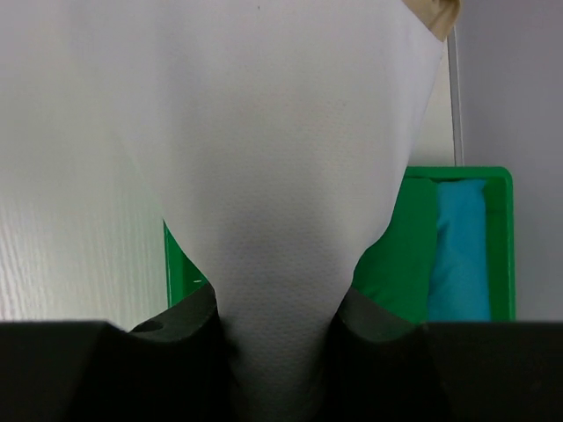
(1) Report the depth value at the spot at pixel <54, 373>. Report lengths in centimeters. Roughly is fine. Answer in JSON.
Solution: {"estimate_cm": 3}
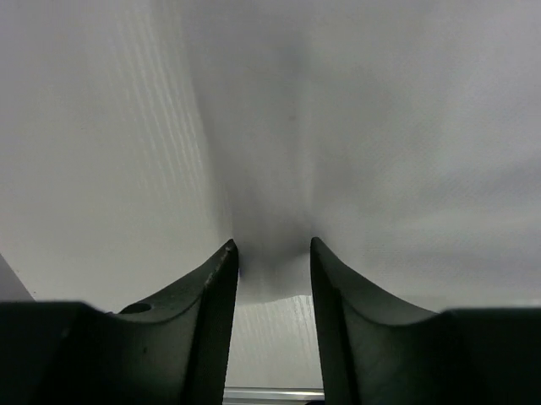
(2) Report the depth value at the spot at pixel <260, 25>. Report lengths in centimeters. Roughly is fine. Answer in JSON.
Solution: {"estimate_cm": 11}
